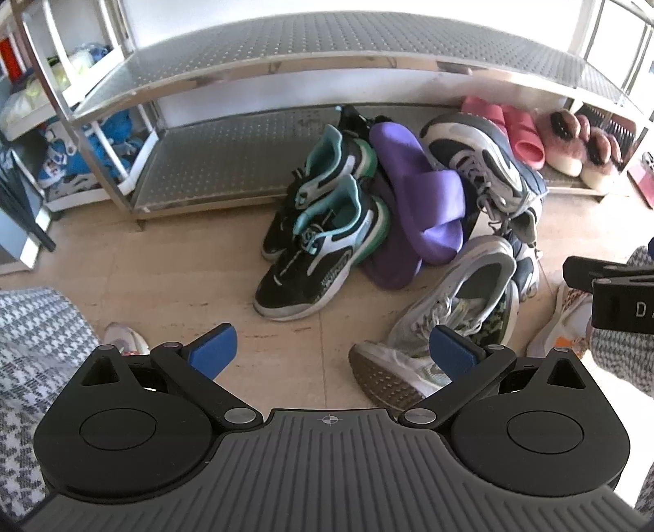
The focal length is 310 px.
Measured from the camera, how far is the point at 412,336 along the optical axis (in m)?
0.403

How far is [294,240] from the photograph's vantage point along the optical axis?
0.434m

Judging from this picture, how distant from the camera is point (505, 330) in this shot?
1.238 ft

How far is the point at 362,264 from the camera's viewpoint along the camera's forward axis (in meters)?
0.517

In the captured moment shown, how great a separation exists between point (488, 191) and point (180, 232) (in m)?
0.578

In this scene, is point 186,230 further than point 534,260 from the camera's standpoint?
Yes

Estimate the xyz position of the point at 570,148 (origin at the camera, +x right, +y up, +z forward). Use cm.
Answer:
(56.8, 26.3, 53.0)

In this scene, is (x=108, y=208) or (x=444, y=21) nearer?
(x=444, y=21)

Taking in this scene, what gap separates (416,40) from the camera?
1.267 feet

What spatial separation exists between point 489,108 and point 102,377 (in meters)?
0.787

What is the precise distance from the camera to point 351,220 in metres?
0.414

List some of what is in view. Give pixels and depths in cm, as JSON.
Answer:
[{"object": "floor", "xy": [164, 278], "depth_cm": 52.6}]

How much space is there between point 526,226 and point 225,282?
517mm

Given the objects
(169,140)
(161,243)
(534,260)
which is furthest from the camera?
(169,140)

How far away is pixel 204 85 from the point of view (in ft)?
1.165

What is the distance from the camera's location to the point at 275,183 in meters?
0.574

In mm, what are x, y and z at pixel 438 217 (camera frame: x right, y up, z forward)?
(144, 56, 396)
